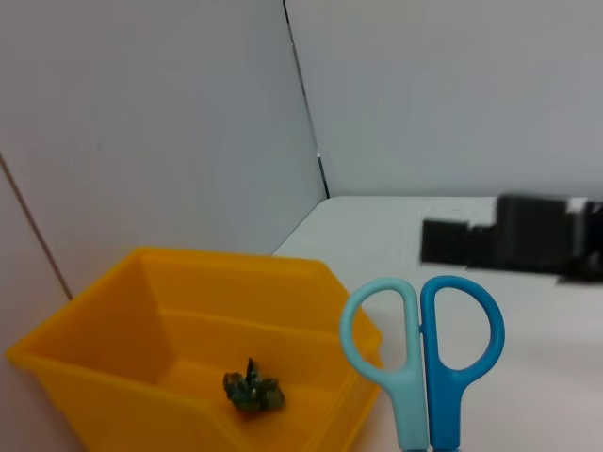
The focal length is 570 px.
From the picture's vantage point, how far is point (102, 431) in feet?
1.31

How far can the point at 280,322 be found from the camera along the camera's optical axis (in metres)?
0.43

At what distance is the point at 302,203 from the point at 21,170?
38.6 centimetres

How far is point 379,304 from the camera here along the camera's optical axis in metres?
0.53

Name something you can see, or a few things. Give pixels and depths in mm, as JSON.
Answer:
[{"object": "small crumpled dark-green scrap", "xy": [253, 390], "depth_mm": 438}]

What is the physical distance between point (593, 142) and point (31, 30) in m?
0.53

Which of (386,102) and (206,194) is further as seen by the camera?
(386,102)

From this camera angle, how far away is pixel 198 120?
0.55 m

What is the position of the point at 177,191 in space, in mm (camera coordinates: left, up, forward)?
(109, 34, 534)

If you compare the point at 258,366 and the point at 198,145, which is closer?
the point at 258,366

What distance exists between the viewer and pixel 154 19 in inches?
19.59

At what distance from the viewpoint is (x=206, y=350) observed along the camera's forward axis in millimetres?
489

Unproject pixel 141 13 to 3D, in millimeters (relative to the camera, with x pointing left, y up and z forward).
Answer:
(128, 181, 486)

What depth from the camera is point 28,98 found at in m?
0.40

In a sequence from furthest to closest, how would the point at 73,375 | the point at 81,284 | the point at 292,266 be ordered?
the point at 81,284
the point at 292,266
the point at 73,375

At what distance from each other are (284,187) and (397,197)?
141mm

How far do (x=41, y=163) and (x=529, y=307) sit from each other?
39.7 cm

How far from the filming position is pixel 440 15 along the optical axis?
59.4cm
